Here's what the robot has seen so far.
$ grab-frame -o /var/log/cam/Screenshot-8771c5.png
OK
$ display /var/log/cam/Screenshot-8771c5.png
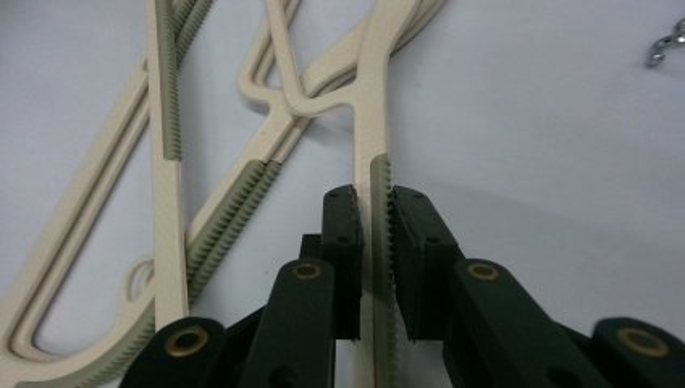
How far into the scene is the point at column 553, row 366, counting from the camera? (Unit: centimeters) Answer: 4.7 centimeters
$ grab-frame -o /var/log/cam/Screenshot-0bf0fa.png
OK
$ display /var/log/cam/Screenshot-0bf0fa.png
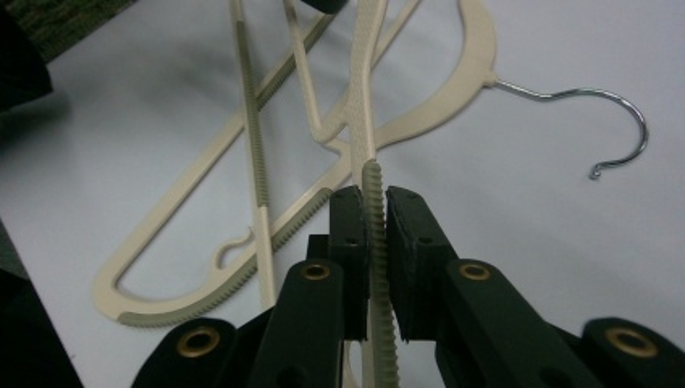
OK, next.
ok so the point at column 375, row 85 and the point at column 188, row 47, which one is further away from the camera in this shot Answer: the point at column 188, row 47
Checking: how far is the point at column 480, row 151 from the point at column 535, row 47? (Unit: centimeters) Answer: 8.0 centimeters
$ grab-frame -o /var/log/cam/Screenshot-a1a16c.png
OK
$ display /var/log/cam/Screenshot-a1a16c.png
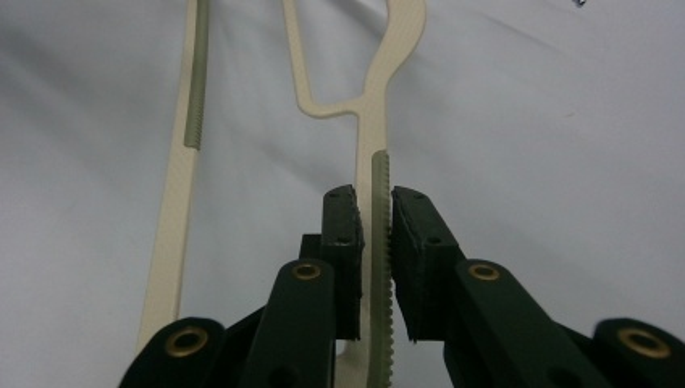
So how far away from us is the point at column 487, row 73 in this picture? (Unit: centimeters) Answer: 20.7 centimeters
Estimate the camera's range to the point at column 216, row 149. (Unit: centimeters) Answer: 18.5 centimeters
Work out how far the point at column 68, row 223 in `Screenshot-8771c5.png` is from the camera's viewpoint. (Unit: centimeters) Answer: 15.0 centimeters
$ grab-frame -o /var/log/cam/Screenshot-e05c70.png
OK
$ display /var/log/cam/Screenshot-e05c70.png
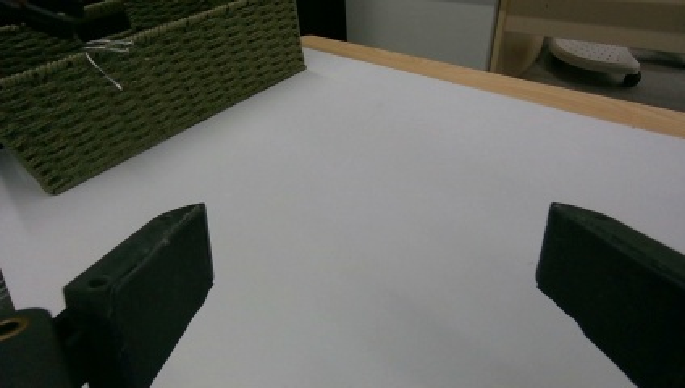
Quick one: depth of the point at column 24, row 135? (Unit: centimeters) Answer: 33.8 centimeters
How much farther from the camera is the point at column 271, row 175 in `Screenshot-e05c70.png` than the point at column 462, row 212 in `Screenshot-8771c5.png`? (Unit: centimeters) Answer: 24.8 centimeters
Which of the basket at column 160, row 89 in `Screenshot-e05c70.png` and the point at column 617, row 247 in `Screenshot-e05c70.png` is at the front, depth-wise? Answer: the point at column 617, row 247 in `Screenshot-e05c70.png`
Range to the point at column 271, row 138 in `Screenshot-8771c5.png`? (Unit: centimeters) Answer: 12.9 centimeters
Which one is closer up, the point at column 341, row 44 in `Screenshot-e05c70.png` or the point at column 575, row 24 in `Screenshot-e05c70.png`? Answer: the point at column 341, row 44 in `Screenshot-e05c70.png`
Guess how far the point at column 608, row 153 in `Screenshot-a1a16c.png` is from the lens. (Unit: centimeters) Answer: 18.4 centimeters
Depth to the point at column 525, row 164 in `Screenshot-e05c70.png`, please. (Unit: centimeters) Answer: 32.8 centimeters
